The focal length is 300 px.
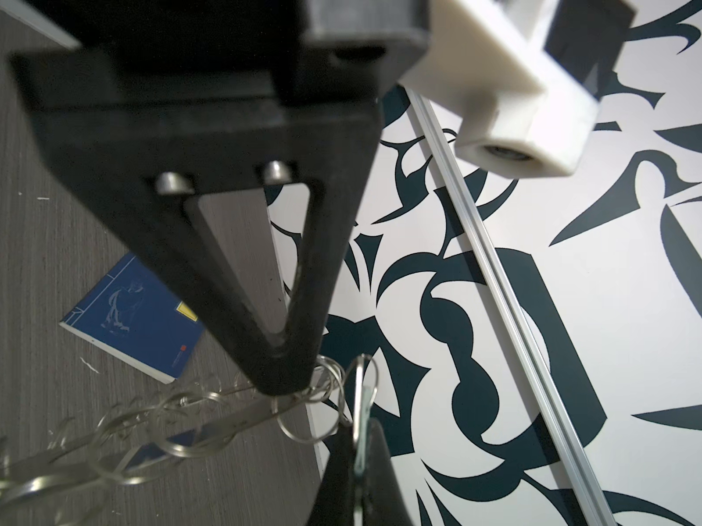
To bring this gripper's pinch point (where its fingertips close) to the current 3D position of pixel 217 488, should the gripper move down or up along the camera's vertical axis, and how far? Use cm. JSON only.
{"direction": "down", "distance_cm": 22.4}

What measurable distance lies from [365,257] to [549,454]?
16.36 inches

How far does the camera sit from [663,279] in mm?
372

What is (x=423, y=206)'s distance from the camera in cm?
55.3

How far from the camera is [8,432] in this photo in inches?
10.33

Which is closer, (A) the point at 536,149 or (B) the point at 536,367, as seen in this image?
(A) the point at 536,149

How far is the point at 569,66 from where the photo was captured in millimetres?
79

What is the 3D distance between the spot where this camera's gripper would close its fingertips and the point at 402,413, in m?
0.48

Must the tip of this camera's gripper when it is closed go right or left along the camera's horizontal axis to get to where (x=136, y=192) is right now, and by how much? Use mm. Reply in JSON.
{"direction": "left", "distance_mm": 45}

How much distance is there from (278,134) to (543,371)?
472 millimetres

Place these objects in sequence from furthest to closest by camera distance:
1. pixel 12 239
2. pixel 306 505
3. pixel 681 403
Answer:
pixel 306 505 > pixel 681 403 > pixel 12 239

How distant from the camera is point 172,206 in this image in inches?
2.65

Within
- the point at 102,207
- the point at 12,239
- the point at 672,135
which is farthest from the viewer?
the point at 672,135

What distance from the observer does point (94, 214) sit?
0.203ft

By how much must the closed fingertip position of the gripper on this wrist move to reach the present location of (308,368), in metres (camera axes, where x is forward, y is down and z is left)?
(0.001, -0.020, 0.015)

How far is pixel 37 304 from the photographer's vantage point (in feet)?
1.02

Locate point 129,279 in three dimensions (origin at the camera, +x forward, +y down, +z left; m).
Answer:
(0.383, 0.020, 0.281)

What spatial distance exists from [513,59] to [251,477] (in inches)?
20.75

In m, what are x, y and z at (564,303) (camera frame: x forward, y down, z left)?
(0.423, 0.057, -0.313)

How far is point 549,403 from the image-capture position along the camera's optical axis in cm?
39.6

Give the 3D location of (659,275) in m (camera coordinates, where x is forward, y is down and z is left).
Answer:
(0.375, 0.015, -0.404)

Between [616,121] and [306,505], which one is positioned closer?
[616,121]

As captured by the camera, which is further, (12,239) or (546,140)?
(12,239)

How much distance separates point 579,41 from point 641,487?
52.3cm

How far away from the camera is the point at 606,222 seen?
0.41 m

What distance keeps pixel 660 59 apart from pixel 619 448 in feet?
1.63

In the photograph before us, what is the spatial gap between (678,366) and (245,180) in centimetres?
53.7
